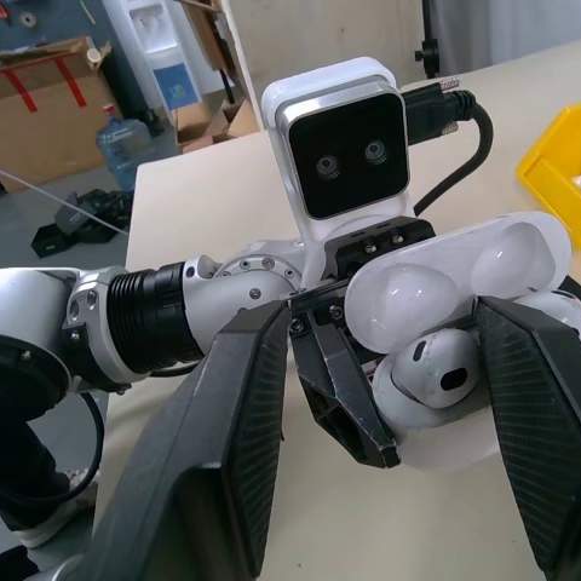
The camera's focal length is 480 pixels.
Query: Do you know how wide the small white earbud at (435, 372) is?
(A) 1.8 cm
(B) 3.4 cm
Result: (A)
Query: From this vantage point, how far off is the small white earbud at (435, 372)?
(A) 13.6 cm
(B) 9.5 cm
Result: (B)
